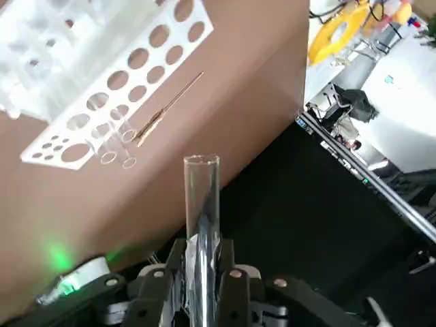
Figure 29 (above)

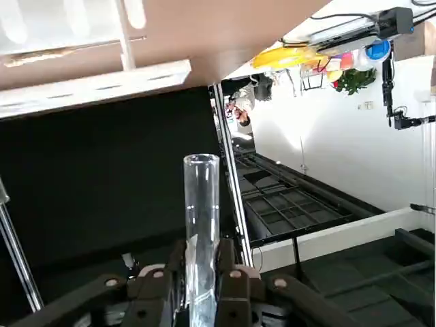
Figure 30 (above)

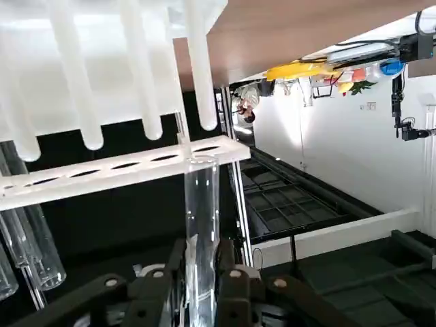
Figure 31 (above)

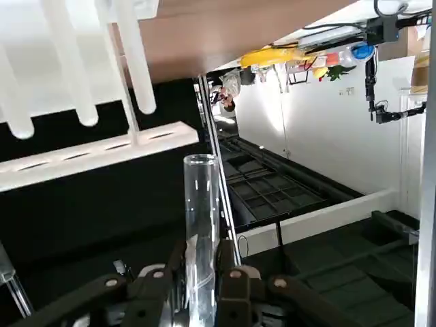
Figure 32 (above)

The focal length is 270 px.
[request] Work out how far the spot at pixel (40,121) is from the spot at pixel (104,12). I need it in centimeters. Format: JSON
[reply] {"value_cm": 132.7}
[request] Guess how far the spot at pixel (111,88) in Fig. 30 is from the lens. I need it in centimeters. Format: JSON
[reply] {"value_cm": 15.8}
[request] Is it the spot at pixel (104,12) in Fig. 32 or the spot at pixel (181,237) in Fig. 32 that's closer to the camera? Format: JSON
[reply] {"value": "spot at pixel (104,12) in Fig. 32"}
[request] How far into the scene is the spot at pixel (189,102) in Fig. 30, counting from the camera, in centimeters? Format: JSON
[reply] {"value_cm": 136.9}
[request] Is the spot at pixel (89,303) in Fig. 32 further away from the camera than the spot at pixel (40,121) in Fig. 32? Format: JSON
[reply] {"value": false}
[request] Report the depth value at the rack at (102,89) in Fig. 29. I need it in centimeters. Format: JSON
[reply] {"value_cm": 24.1}
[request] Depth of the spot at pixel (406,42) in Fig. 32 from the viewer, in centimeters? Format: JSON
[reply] {"value_cm": 73.4}
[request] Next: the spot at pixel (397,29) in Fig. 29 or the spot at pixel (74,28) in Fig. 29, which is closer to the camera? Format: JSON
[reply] {"value": "spot at pixel (74,28) in Fig. 29"}
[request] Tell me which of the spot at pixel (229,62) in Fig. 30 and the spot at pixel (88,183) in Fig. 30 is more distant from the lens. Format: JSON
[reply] {"value": "spot at pixel (88,183) in Fig. 30"}
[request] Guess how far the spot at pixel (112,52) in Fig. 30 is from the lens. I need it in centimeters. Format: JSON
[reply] {"value_cm": 42.8}
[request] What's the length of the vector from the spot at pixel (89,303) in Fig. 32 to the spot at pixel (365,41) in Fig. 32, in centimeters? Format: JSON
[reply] {"value_cm": 71.4}
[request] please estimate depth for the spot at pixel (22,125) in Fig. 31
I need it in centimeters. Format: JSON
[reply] {"value_cm": 12.0}
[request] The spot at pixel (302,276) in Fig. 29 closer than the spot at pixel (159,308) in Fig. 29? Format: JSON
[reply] {"value": false}
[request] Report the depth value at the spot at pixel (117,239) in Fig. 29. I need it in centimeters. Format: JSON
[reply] {"value_cm": 89.9}
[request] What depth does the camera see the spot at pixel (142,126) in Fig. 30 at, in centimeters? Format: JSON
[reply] {"value_cm": 134.5}
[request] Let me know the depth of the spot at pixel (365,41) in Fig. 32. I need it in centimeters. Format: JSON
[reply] {"value_cm": 59.6}
